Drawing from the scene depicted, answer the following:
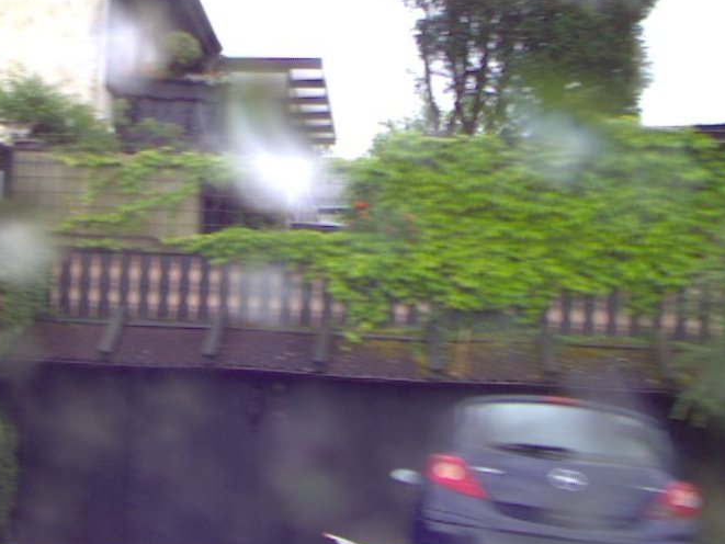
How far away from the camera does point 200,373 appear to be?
11025 millimetres

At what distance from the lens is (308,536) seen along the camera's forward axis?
10934mm

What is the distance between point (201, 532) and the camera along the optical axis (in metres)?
11.0

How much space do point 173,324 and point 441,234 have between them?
9.35 feet

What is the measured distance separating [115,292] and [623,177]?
5183 millimetres

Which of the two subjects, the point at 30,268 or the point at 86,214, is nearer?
the point at 30,268

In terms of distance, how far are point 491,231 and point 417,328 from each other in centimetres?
116

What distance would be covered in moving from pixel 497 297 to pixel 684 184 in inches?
81.1

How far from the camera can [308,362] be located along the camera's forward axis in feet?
34.7

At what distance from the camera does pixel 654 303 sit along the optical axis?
1105 cm

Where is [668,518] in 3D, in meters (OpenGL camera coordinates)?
(1.68, -1.33, -6.25)

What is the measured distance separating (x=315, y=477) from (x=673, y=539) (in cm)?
538

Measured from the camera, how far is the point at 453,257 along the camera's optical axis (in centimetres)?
1109

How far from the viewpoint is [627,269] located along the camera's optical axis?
433 inches

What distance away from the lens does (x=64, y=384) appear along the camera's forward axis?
11212mm

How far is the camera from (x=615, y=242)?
36.1ft

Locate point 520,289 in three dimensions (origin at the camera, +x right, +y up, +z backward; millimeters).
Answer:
(1509, -182, -11034)

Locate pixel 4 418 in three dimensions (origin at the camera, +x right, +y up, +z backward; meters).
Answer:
(-3.81, -1.49, -11.06)

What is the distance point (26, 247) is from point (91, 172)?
1197 millimetres
